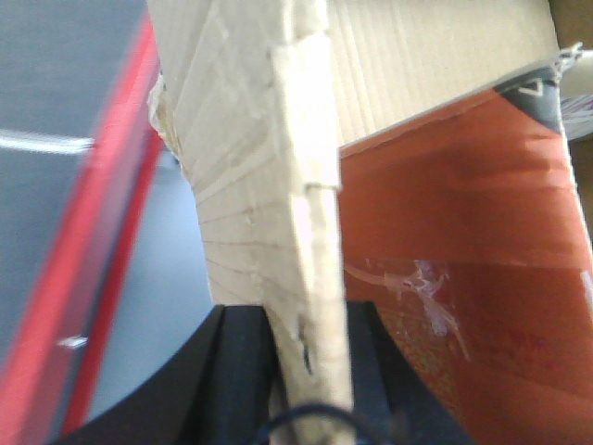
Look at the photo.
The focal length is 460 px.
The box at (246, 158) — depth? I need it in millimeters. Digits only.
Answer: 100
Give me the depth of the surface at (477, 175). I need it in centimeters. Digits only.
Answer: 13.4
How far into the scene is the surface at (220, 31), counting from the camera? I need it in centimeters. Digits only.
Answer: 10.0
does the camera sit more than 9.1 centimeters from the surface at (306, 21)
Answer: No.
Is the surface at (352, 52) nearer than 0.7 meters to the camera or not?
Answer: Yes.
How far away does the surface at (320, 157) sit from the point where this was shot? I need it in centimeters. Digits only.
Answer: 7.5
